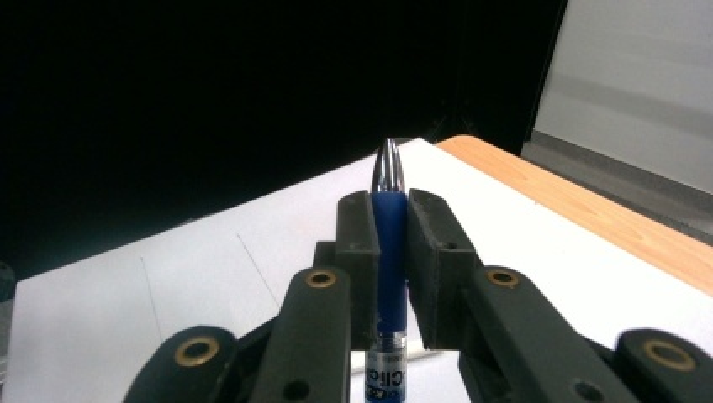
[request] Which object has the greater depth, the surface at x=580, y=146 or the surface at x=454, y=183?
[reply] the surface at x=580, y=146
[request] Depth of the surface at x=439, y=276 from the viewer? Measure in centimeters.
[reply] approximately 7.2 cm
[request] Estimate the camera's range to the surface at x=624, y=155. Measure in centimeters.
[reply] approximately 143.4 cm
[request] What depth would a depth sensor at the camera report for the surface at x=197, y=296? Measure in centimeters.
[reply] approximately 32.7 cm
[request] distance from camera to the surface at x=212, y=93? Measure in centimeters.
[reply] approximately 72.1 cm
